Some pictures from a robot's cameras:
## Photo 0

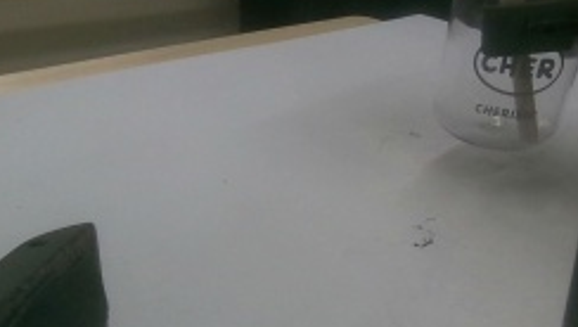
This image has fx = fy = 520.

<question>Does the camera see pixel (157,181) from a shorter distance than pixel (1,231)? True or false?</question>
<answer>False</answer>
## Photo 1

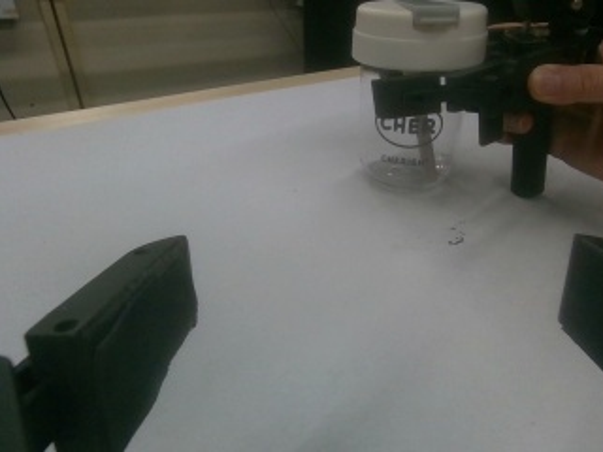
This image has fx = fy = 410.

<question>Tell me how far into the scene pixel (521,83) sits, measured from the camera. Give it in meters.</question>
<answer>In camera coordinates, pixel (521,83) has a depth of 0.209 m.</answer>
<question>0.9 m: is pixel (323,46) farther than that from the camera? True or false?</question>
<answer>True</answer>
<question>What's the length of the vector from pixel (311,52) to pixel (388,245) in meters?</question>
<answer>As the crow flies, pixel (311,52) to pixel (388,245) is 1.584 m.</answer>
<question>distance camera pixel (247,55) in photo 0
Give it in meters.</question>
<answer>Pixel (247,55) in photo 0 lies at roughly 0.498 m from the camera.</answer>
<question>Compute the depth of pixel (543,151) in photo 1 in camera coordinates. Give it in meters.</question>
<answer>The photo places pixel (543,151) in photo 1 at a depth of 0.264 m.</answer>
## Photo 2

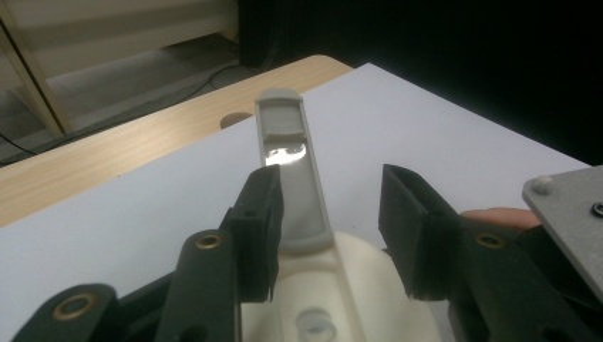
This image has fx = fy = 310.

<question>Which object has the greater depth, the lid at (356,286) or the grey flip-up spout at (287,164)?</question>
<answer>Of the two, the lid at (356,286) and the grey flip-up spout at (287,164), the farther is the grey flip-up spout.</answer>
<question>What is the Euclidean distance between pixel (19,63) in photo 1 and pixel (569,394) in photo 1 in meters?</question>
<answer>Going straight from pixel (19,63) in photo 1 to pixel (569,394) in photo 1 covers 1.521 m.</answer>
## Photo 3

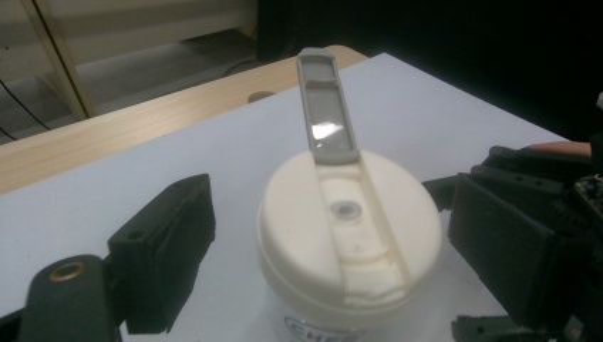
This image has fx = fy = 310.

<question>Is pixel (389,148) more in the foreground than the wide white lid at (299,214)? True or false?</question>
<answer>False</answer>
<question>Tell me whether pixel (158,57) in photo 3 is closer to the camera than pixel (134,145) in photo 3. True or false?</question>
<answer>False</answer>
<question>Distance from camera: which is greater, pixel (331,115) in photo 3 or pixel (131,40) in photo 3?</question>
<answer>In terms of distance to the camera, between pixel (331,115) in photo 3 and pixel (131,40) in photo 3 the larger belongs to pixel (131,40) in photo 3.</answer>
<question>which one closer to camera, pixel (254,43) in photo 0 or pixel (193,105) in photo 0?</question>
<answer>Between pixel (193,105) in photo 0 and pixel (254,43) in photo 0, the nearer to the camera turns out to be pixel (193,105) in photo 0.</answer>
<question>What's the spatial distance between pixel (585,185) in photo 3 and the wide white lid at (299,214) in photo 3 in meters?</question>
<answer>The real-world distance between pixel (585,185) in photo 3 and the wide white lid at (299,214) in photo 3 is approximately 0.153 m.</answer>
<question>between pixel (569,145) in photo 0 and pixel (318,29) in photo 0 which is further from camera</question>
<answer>Looking at pixel (569,145) in photo 0 and pixel (318,29) in photo 0, the one further back is pixel (318,29) in photo 0.</answer>
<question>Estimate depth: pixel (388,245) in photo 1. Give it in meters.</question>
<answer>Looking through the camera, pixel (388,245) in photo 1 is about 0.242 m away.</answer>
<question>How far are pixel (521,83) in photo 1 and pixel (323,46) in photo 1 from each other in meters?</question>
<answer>The vector from pixel (521,83) in photo 1 to pixel (323,46) in photo 1 has a length of 1.512 m.</answer>
